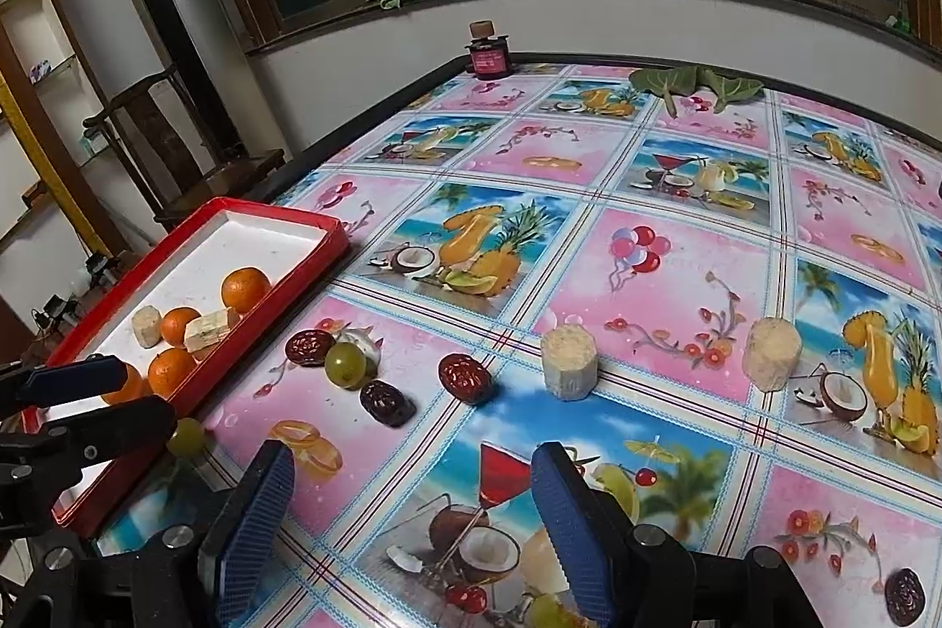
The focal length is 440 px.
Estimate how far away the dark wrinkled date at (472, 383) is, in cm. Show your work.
Physical span ~ 3.0 cm
Opposite edges: (442, 359), (489, 397)
Span in pixels = sqrt((489 - 442)**2 + (397 - 359)**2) = 60 px
Depth = focal length * physical span / span in pixels = 440 * 3.0 / 60 = 22.0 cm
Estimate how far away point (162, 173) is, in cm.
150.7
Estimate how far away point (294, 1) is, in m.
1.566
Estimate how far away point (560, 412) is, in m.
0.198
